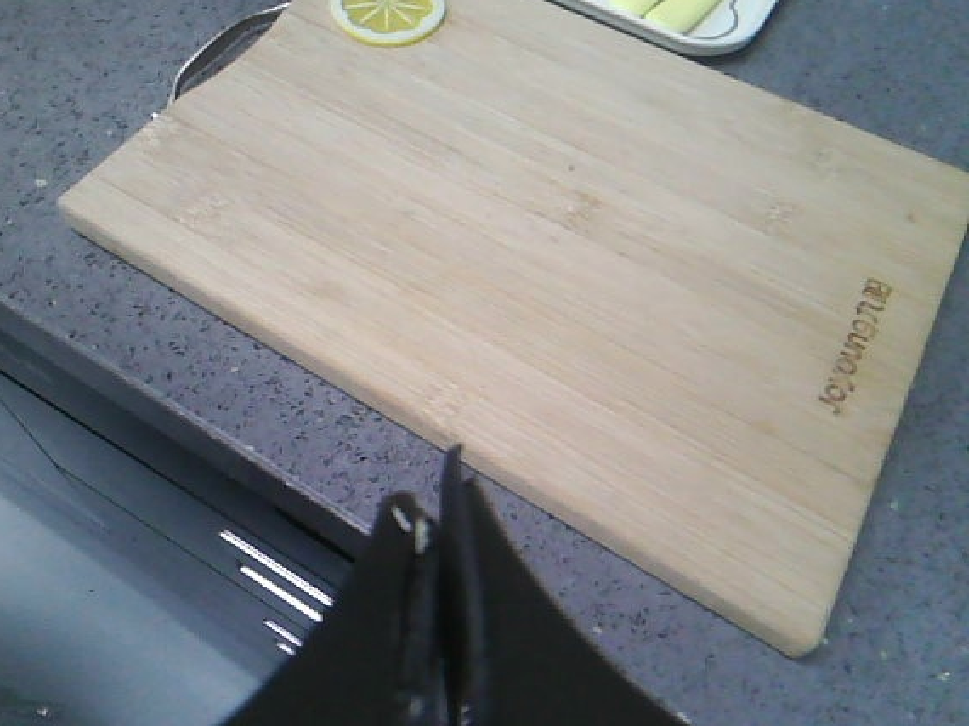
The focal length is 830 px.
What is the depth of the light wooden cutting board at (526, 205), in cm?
36.0
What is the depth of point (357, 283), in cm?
33.5
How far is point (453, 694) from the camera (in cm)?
9.5
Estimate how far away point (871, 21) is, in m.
0.465
